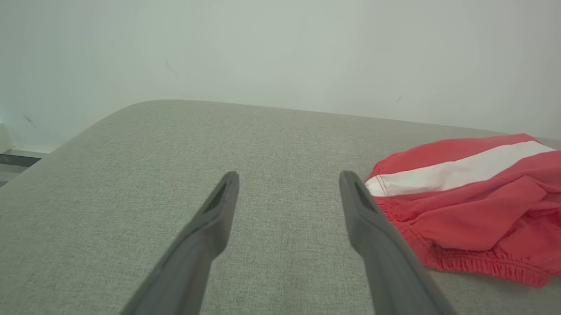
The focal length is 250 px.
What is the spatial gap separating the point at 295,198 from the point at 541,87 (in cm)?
76.3

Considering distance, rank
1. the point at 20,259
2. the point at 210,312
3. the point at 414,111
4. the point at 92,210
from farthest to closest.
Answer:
1. the point at 414,111
2. the point at 92,210
3. the point at 20,259
4. the point at 210,312

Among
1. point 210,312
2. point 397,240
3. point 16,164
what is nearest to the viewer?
point 397,240

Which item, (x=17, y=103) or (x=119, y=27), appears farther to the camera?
(x=17, y=103)

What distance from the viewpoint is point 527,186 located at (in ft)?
0.69

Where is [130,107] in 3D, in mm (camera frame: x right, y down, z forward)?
(-281, -94, 474)

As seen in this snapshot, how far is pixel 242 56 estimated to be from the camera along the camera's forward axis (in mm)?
612

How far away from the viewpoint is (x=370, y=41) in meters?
0.58

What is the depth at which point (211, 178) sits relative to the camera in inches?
10.74

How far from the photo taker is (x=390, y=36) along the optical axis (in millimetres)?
572

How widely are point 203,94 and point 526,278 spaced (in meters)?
0.67

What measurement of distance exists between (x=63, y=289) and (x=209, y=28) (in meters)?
0.57

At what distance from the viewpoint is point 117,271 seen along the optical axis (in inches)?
7.31

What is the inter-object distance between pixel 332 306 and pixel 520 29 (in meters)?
0.75

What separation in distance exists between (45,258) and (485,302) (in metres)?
0.35

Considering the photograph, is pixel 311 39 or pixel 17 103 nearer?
pixel 311 39

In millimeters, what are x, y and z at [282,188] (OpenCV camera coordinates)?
(3, 33, 264)

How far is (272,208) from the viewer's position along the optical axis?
0.24 meters

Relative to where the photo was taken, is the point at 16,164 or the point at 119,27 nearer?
the point at 119,27

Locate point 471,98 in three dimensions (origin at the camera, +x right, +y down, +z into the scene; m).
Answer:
(0.488, -0.153, 0.619)

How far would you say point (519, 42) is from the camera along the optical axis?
0.55 meters

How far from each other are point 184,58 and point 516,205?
26.36 inches

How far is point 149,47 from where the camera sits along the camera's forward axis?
0.61 meters
